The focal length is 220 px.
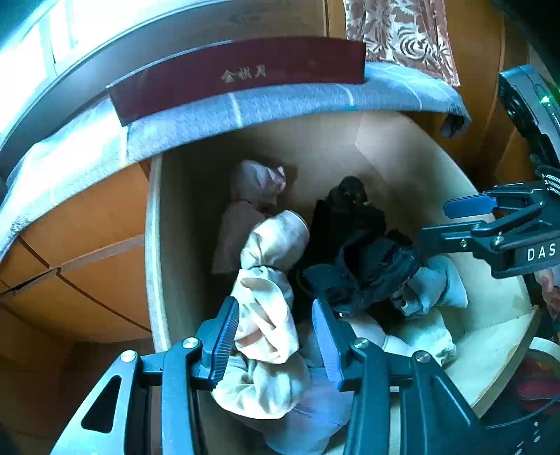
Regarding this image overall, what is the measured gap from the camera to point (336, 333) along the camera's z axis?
0.08m

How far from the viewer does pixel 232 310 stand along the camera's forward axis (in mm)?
102

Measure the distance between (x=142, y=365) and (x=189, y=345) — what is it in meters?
0.02

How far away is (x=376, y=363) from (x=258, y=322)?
0.08m

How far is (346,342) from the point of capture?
0.248 ft

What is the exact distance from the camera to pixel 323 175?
31.6cm

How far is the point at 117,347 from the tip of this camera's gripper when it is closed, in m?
0.96

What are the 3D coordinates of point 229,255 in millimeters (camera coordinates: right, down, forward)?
(-46, 15, 214)

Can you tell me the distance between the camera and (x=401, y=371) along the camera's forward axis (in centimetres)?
5.9

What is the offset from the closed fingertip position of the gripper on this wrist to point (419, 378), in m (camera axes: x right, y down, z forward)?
(0.050, 0.013, -0.080)

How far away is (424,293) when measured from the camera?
17.7 centimetres

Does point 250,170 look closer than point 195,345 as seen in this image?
No

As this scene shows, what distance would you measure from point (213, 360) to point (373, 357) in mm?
59

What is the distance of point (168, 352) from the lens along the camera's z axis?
6.7 cm

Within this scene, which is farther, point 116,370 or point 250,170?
point 250,170

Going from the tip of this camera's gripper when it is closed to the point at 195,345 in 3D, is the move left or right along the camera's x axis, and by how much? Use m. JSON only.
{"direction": "left", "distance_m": 0.031}

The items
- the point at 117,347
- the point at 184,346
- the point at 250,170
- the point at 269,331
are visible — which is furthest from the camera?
the point at 117,347

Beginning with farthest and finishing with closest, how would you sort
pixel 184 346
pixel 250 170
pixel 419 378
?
1. pixel 250 170
2. pixel 184 346
3. pixel 419 378

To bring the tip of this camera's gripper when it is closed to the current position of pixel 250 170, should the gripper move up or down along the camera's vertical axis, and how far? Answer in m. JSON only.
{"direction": "up", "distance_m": 0.115}

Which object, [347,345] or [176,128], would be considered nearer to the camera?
[347,345]

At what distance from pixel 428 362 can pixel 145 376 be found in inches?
4.29

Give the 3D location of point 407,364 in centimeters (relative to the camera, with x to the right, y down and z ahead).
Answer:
(5.1, 4.8, 6.1)

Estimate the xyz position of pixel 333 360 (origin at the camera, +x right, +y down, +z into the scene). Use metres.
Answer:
(0.023, 0.047, 0.073)

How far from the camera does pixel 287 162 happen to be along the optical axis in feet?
1.08

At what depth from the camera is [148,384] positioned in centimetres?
6.1

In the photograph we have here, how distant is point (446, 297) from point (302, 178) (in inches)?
10.19
